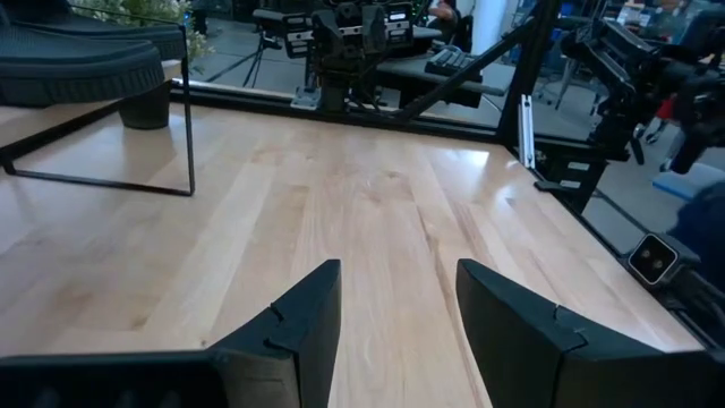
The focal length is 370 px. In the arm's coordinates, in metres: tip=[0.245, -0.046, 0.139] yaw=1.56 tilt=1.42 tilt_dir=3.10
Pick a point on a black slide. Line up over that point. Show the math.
Black slide: at (59, 68)
Where the gripper would land: below the image
Gap right in the image ≈ -0.174 m
Gap up in the image ≈ 0.114 m
Image right, in the arm's axes = (cos(yaw), sin(yaw)) = (cos(1.56), sin(1.56)) = (0.011, 1.000)
Image up, in the arm's axes = (-sin(yaw), cos(yaw)) = (-1.000, 0.011)
Move = gap right × image right + gap up × image up = -0.174 × (0.011, 1.000) + 0.114 × (-1.000, 0.011) = (-0.116, -0.173) m
Target = tip + move = (0.245, -0.046) + (-0.116, -0.173) = (0.129, -0.219) m
Length of the move = √((-0.116)² + (-0.173)²) = 0.208 m
Lined up before moving (within 0.02 m)? 0.208 ≥ 0.02, so no
